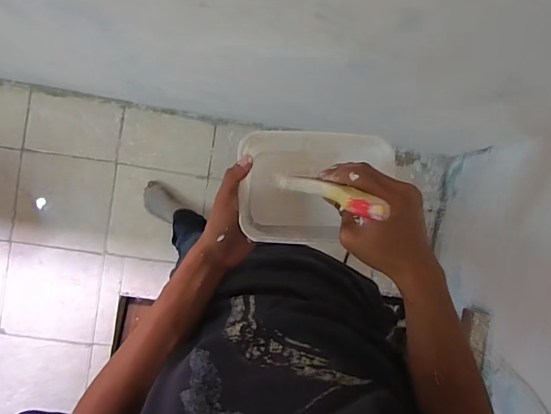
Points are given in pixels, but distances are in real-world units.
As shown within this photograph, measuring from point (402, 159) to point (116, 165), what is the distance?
3.101 feet

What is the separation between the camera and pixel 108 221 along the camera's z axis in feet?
4.330

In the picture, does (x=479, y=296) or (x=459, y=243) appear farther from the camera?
(x=459, y=243)

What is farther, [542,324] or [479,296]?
[479,296]

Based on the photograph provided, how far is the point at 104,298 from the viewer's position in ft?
4.354

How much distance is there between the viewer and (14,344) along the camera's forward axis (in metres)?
1.334

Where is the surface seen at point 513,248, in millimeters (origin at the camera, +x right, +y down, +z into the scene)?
(554, 96, 937)

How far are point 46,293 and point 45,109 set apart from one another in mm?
596

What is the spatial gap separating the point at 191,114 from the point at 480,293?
1006mm

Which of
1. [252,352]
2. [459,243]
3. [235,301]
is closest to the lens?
[252,352]

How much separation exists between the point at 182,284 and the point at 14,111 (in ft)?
3.886

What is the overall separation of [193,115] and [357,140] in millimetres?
958

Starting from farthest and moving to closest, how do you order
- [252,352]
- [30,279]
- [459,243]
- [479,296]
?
[30,279], [459,243], [479,296], [252,352]

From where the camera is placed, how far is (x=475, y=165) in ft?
3.866

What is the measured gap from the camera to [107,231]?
132.2 cm

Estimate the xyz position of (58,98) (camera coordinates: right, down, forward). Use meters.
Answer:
(-0.694, -0.346, 1.284)

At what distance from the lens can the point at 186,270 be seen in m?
0.439

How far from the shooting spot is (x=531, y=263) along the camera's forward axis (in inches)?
34.31

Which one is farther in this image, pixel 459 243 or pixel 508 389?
pixel 459 243

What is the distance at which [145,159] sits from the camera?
1.324m

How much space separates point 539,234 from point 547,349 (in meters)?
0.237

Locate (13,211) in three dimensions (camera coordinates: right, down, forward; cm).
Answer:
(-83.7, 1.5, 128.7)

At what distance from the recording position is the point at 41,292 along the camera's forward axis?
51.67 inches
